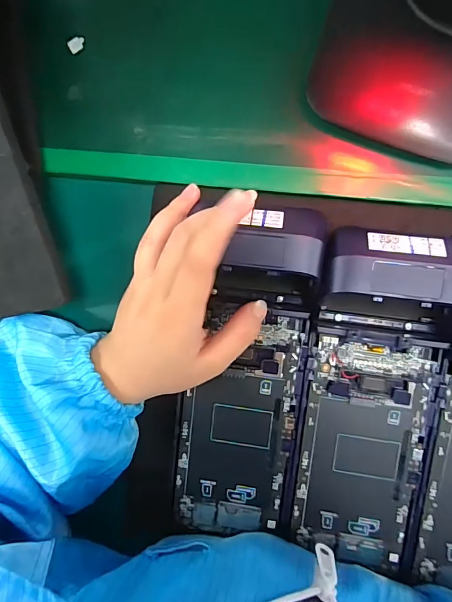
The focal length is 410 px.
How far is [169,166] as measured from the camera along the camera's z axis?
26.7 centimetres

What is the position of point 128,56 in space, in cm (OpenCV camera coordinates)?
(-6.5, -16.3, 26.7)

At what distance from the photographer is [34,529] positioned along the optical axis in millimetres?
253

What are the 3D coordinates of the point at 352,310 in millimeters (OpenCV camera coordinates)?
(83, 7, 269)

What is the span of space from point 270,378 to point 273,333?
0.097 ft

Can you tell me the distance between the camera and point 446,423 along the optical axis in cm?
25.7

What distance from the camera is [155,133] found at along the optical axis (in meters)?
0.267

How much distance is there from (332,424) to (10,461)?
20.4 cm

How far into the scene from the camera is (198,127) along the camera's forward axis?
265 mm

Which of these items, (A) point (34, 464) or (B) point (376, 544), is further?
(B) point (376, 544)

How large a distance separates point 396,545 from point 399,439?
2.82 inches

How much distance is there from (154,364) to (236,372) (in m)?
0.059

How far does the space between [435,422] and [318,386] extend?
0.075 m

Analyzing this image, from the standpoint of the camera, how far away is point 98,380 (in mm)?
243

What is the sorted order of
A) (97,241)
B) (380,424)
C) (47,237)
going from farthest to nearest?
(97,241)
(380,424)
(47,237)

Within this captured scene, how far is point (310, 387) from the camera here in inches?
10.39

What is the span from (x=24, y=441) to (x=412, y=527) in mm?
250

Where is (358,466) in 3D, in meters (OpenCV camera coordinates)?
(0.086, 0.107, 0.266)

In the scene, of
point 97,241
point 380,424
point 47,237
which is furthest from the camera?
point 97,241

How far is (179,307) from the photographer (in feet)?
0.686

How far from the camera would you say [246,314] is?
0.757ft

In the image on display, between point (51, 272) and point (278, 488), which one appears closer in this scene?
point (51, 272)

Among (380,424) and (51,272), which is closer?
(51,272)
